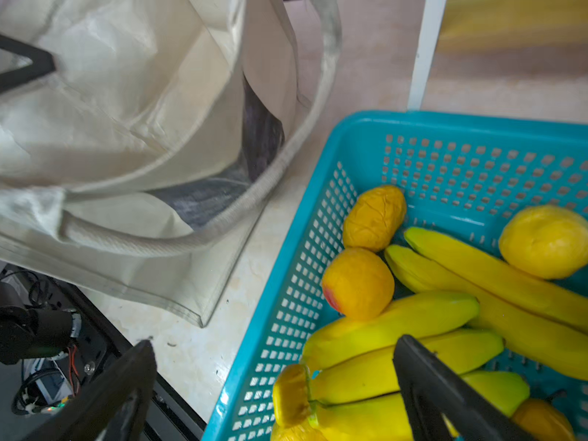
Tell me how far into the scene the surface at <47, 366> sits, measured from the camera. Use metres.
Approximately 0.38m.
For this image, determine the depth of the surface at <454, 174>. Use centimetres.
Depth: 25cm.
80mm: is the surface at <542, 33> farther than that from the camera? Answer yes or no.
yes
